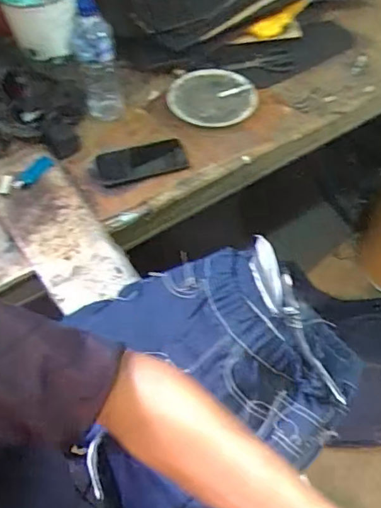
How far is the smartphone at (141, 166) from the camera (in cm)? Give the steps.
Edges: (96, 173), (185, 152)
True size across the line of sight: about 16.9 cm
Size in pixels = sqrt((185 - 96)^2 + (173 - 152)^2) = 91 px
Focal length: about 500 px
Distance = focal length * true size / size in pixels = 500 * 16.9 / 91 = 92.9 cm
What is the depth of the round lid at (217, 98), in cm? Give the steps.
Edges: (165, 98), (258, 98)
True size across the line of sight: about 18.8 cm
Size in pixels = 258 - 165 = 93 px
Distance = focal length * true size / size in pixels = 500 * 18.8 / 93 = 101.1 cm
